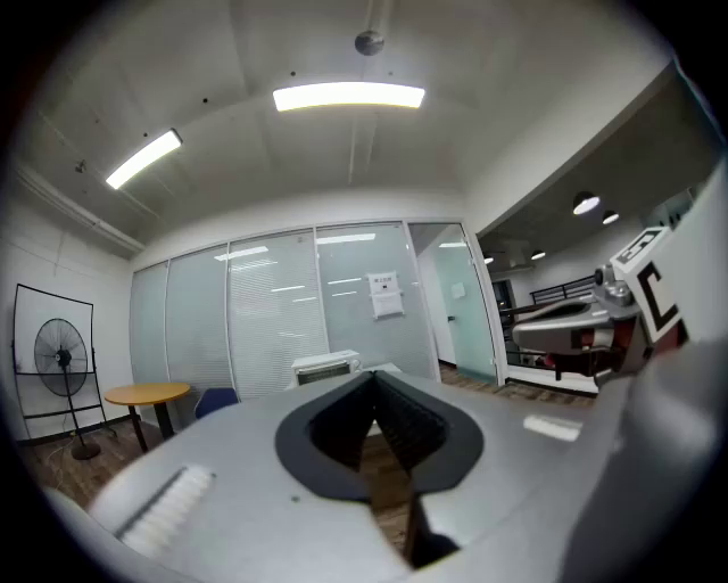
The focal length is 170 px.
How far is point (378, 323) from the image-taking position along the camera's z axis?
1708 millimetres

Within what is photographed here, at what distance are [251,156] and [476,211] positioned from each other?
320.8 centimetres

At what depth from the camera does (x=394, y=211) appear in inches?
79.48

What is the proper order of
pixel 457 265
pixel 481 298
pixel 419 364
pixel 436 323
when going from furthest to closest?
pixel 436 323 > pixel 457 265 > pixel 481 298 > pixel 419 364

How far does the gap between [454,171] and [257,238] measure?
3020 millimetres

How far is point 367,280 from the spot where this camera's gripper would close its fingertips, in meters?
1.689

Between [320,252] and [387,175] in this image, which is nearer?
[320,252]

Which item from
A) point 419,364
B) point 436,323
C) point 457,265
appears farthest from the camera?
point 436,323

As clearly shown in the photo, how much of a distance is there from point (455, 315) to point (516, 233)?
2547mm

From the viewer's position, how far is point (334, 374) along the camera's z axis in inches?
36.97

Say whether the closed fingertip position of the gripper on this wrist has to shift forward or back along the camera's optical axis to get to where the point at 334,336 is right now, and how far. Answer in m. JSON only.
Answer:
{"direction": "forward", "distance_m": 1.521}

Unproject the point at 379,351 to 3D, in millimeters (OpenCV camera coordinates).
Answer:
(136, 623, 1651)

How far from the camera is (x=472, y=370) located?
2.164 metres

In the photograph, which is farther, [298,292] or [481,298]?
[481,298]

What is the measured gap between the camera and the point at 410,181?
2.153 meters

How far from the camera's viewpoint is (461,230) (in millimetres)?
2170

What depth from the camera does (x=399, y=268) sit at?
1865 millimetres

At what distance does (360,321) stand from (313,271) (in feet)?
2.344

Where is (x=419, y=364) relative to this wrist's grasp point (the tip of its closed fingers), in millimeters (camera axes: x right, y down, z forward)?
(552, 741, 1551)

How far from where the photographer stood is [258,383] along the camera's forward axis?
4.690ft

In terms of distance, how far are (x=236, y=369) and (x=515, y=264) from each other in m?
5.960

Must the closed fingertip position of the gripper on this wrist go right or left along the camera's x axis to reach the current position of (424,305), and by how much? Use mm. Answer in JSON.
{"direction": "right", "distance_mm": 638}

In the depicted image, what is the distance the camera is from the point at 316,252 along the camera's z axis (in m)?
1.794

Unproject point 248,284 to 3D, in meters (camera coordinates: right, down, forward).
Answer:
(-1.266, -0.056, 1.635)

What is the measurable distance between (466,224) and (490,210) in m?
0.398

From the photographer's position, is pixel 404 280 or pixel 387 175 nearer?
pixel 404 280

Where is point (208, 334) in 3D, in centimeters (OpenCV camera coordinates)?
(-171.6, 49.2, 144.6)
